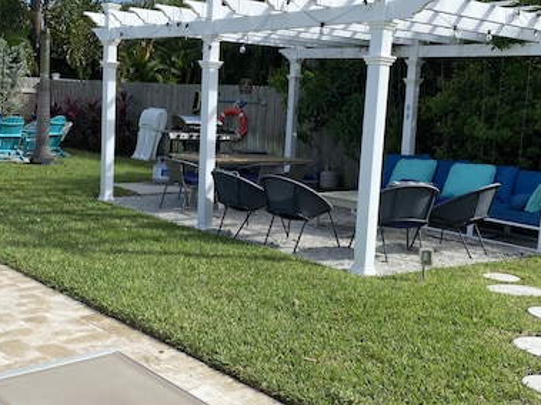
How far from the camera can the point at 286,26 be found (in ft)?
24.8

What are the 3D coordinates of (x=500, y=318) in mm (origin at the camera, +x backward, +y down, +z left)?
(-5468, 868, -1715)

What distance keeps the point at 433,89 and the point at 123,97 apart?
9.09 metres

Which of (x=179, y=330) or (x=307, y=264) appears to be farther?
(x=307, y=264)

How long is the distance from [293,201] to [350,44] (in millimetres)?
5029

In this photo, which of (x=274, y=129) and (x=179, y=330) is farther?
(x=274, y=129)

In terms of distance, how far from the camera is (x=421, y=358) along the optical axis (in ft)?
14.8

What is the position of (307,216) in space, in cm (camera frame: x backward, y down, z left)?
(-757, 14, -39)

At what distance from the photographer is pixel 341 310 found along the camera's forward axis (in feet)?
17.8

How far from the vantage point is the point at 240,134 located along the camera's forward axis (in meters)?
14.5

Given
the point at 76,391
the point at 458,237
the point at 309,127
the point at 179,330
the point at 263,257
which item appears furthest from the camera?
the point at 309,127

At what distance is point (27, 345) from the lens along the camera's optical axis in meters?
4.37

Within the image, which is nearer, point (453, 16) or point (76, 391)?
point (76, 391)

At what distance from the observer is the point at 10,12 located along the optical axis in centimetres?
1381

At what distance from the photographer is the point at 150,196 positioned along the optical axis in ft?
35.9

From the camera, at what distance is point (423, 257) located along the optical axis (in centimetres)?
631

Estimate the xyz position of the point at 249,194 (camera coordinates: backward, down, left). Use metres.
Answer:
(-7.96, -0.09, 0.24)

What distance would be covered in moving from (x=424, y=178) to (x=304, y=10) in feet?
11.6

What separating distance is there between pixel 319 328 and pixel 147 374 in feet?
6.67

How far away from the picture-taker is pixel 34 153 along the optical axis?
14.5m

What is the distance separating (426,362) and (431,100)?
6.99 meters

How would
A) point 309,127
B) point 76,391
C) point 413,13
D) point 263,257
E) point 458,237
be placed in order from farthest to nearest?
point 309,127 > point 458,237 > point 263,257 > point 413,13 > point 76,391

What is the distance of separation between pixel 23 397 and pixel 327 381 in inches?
71.1
